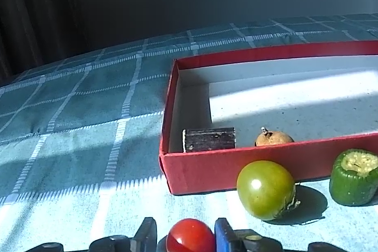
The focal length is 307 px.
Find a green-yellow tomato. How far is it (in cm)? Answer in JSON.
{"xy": [266, 190], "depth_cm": 15.6}
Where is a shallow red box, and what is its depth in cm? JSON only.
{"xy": [318, 152], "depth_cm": 17.5}
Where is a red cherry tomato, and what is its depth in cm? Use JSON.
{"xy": [189, 242], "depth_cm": 13.6}
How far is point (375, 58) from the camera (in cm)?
31.7
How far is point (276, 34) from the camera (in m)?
0.467
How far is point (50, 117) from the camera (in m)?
0.347
